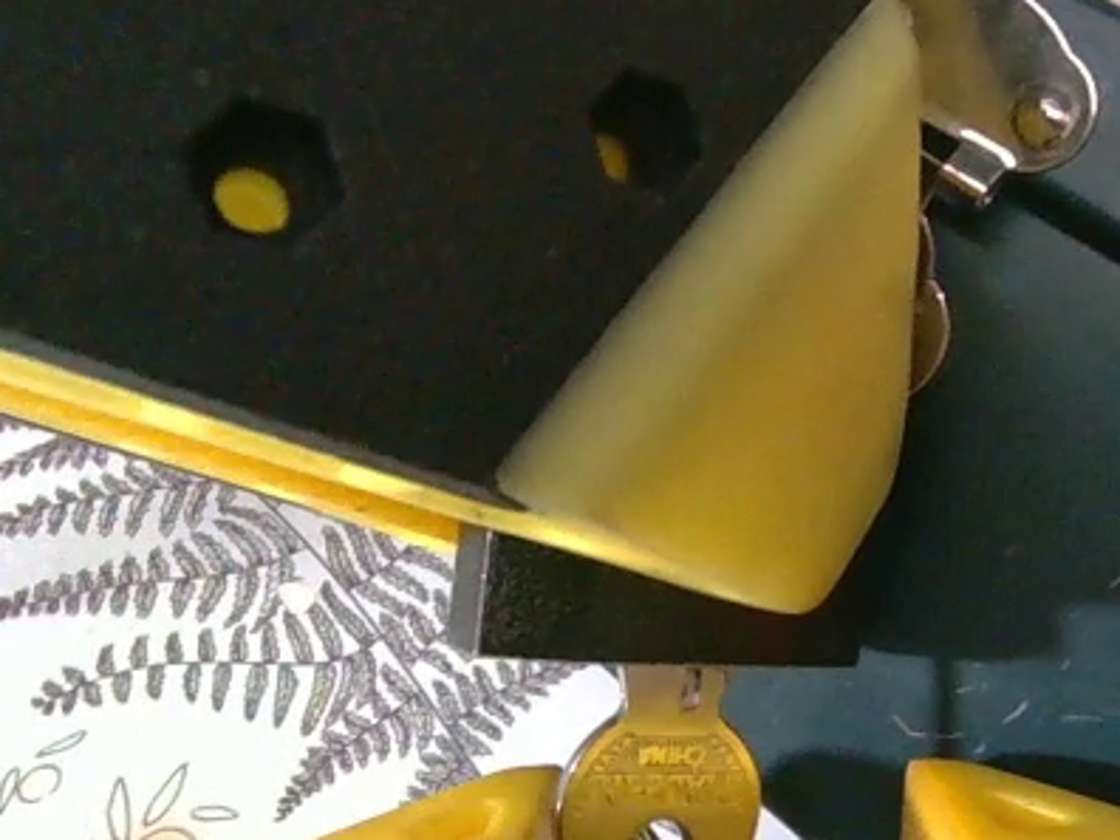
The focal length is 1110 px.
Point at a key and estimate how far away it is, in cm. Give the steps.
Position in the image: (666, 765)
Edges: (558, 796), (759, 796)
Size in pixels = 759 - 558 = 201 px
True size: about 1.6 cm
Depth = focal length * true size / size in pixels = 1110 * 1.6 / 201 = 8.8 cm
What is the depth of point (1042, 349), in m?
0.09
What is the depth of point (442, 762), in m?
0.18
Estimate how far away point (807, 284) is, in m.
0.06
